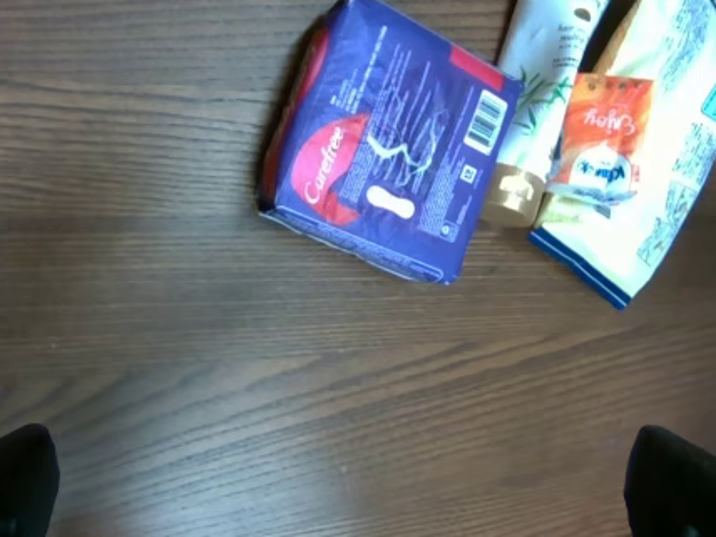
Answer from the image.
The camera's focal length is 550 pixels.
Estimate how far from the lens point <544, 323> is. Approx. 41.4cm
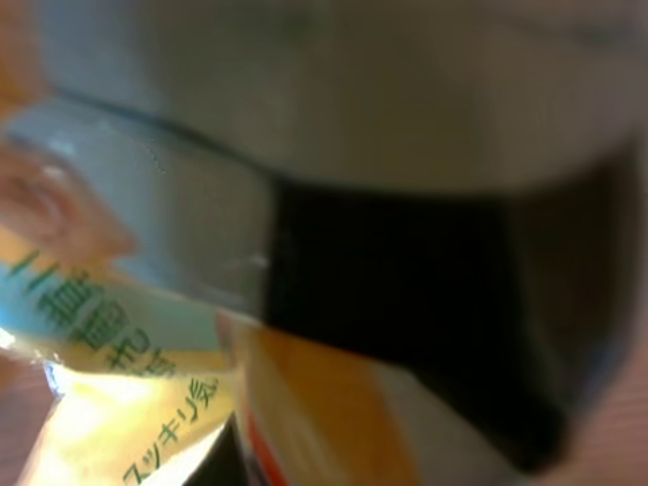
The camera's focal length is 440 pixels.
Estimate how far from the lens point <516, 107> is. Approx. 13.0cm
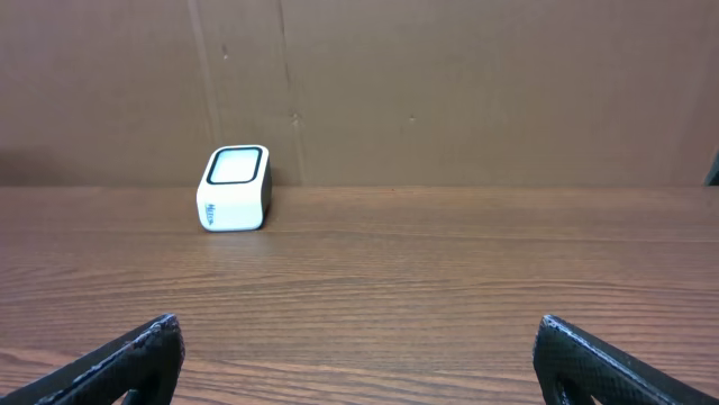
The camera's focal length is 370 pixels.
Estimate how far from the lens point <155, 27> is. Approx. 56.4cm
